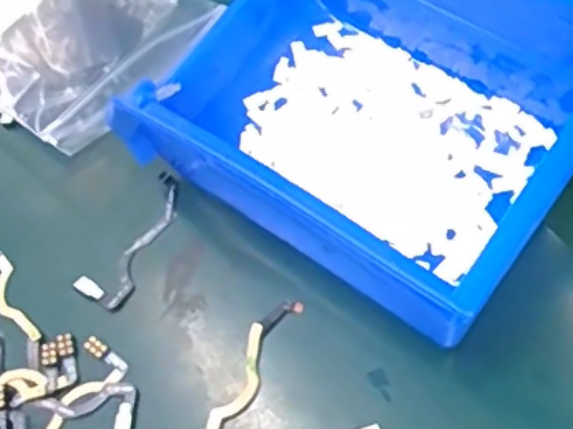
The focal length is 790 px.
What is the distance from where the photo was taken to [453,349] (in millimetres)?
250

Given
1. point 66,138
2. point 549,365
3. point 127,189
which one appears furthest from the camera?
point 127,189

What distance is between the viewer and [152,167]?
0.296m

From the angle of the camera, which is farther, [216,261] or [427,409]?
[216,261]

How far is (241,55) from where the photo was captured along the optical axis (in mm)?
287

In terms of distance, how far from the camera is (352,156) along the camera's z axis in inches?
11.35

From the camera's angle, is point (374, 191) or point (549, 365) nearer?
point (549, 365)

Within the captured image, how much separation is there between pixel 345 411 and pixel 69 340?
0.320ft

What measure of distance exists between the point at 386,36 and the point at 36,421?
186 millimetres

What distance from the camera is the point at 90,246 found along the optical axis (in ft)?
0.950

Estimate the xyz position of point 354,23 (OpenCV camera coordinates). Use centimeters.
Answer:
(2.6, -7.4, 30.6)

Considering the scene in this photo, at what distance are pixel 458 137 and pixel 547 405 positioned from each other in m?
0.096

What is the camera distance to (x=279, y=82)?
11.88 inches

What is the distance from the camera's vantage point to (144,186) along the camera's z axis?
0.973 feet

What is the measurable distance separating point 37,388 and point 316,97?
0.142 metres

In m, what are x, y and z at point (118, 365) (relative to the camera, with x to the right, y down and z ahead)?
(-0.057, 0.051, 0.270)

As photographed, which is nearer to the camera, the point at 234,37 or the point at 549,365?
the point at 549,365

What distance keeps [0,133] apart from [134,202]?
6.9cm

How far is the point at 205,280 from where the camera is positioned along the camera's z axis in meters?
0.279

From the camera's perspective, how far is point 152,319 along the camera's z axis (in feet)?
0.901

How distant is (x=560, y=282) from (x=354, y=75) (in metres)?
0.107

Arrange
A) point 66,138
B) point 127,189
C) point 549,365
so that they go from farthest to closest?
point 127,189 → point 66,138 → point 549,365

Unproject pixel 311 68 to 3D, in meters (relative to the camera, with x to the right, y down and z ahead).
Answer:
(0.009, -0.056, 0.303)
